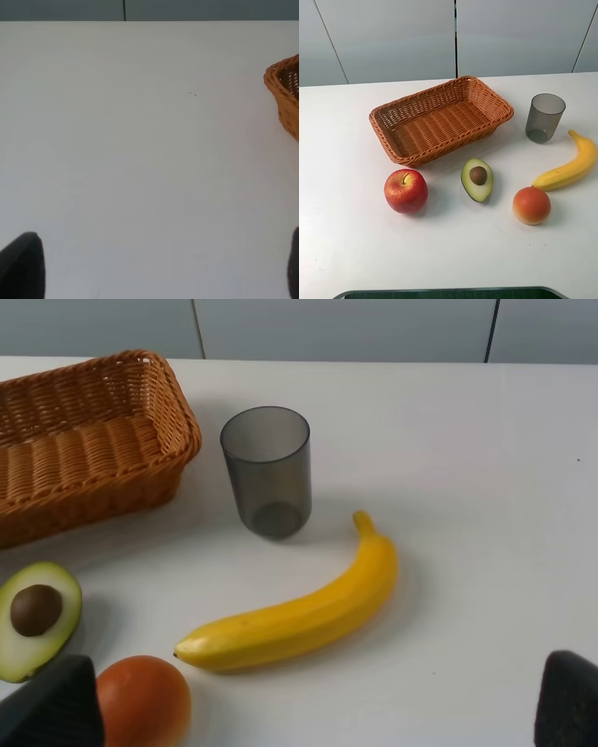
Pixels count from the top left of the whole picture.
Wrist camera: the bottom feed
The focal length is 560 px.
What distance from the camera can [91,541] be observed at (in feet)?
1.643

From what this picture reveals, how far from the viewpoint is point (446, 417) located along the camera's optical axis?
0.586 metres

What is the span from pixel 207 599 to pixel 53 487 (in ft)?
0.489

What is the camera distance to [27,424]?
0.569 metres

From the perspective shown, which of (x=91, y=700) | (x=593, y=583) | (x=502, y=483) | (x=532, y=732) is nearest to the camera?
(x=91, y=700)

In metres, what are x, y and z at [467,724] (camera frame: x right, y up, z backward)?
(0.112, -0.129, -0.373)

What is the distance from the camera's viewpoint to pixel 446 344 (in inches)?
31.00

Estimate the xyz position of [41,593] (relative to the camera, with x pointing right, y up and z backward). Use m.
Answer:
(-0.185, -0.048, -0.411)

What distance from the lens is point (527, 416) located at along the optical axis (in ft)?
1.897

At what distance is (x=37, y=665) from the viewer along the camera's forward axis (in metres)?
0.395

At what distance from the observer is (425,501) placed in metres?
0.509

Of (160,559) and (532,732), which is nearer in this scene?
(532,732)

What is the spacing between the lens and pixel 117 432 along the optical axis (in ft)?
1.908

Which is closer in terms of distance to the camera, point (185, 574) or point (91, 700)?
point (91, 700)

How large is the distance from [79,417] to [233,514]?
208 millimetres

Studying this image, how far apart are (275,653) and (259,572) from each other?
0.090 meters

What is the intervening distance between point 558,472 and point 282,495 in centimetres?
26.6
